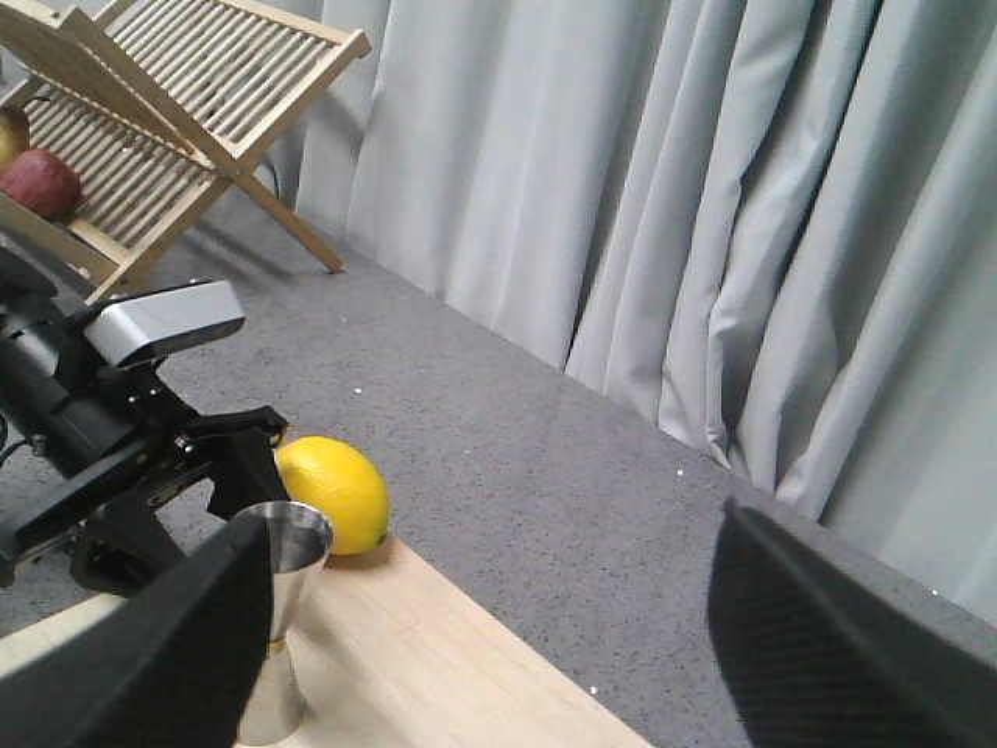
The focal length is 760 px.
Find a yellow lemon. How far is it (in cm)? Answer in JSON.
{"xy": [331, 476], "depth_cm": 46.1}
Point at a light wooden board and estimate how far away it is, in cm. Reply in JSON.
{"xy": [402, 663], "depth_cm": 42.6}
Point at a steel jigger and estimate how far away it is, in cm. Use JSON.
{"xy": [299, 529], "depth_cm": 34.5}
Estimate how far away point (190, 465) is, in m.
0.390
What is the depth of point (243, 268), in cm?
88.5
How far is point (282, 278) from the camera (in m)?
0.885
